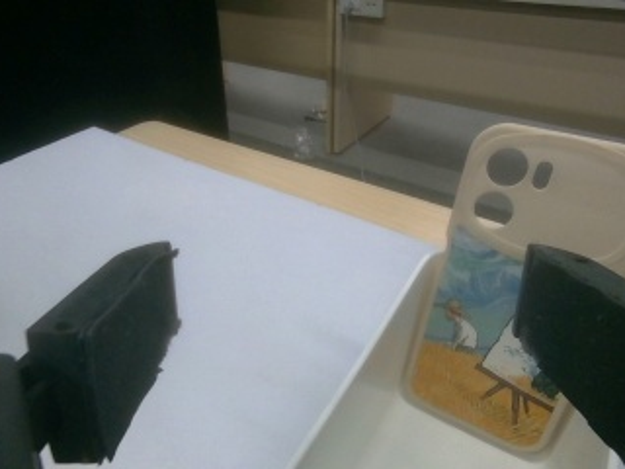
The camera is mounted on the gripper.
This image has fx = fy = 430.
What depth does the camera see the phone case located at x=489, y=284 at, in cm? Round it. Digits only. 22
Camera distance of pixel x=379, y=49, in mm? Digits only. 1611
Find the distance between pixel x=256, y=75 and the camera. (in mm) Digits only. 2684
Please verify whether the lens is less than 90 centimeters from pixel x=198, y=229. Yes
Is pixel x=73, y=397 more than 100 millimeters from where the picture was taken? No
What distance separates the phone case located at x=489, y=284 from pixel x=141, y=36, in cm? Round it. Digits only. 150
